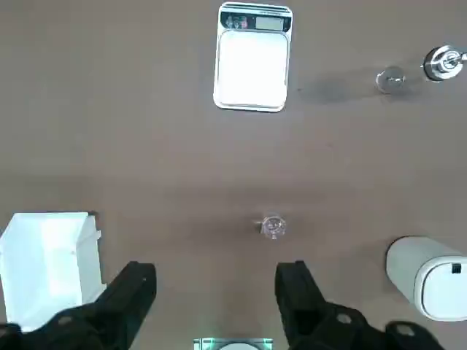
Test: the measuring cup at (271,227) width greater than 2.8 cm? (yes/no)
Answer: yes
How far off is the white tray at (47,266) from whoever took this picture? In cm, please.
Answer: approx. 66.3 cm
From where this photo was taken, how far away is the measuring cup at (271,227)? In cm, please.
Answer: approx. 65.5 cm
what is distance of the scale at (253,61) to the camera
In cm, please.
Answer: approx. 55.9 cm
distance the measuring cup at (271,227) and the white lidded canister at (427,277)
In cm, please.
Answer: approx. 31.6 cm
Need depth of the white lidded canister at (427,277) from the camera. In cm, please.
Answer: approx. 53.2 cm
